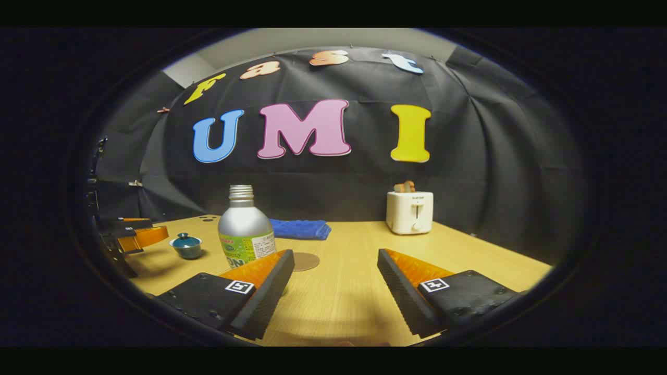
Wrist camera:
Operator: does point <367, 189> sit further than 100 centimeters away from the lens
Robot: no
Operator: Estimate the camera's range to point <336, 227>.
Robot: Approximately 58.7 centimeters.
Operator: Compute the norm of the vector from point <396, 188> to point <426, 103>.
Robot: ~45.9 centimeters
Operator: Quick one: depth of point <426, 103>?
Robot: 51.5 centimeters or so.
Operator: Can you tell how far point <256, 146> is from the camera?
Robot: It's about 64.0 centimeters away.
